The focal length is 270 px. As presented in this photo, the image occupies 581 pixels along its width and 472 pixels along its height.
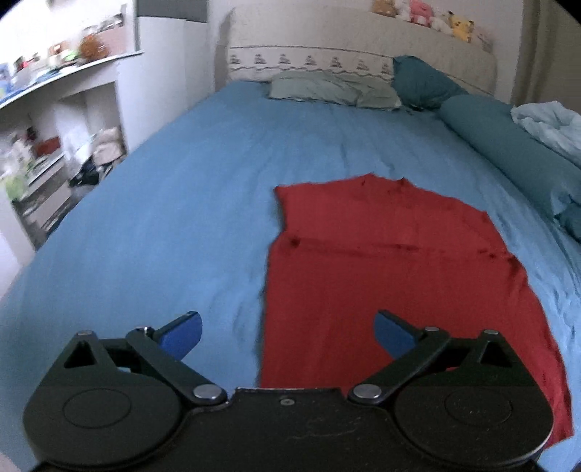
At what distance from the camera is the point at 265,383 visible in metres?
0.245

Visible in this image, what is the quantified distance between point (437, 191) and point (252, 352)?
1.795 feet

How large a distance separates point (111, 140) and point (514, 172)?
4.690ft

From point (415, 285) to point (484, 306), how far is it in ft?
0.388

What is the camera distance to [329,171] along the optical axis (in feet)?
1.918

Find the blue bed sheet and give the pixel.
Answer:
[163,217]

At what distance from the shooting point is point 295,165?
1.966 feet

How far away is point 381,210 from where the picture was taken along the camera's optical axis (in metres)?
0.472

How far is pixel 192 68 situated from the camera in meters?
1.230

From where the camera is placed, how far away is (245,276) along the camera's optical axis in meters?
0.350

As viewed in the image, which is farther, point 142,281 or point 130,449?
point 142,281

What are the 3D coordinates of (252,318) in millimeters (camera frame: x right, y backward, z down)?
(-44, -304, 75)

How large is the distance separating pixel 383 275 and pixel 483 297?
170 mm

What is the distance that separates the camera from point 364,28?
3.820ft

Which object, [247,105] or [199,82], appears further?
[199,82]

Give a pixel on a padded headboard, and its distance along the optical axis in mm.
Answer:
(363, 32), 1182 mm

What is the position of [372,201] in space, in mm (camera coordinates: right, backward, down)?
(157, -493, -98)

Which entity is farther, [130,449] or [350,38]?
[350,38]

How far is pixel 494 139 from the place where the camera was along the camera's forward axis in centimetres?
71.4

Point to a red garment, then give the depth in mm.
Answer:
(392, 275), 360 mm
